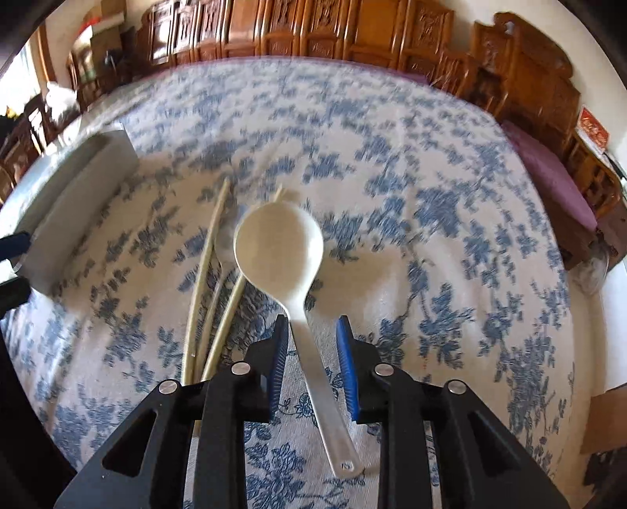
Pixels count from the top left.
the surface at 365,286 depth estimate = 15.6 centimeters
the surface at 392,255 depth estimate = 16.8 centimeters
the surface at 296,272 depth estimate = 14.3 centimeters
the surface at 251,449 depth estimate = 10.3 centimeters
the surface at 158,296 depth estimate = 14.5 centimeters
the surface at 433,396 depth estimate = 6.4 centimeters
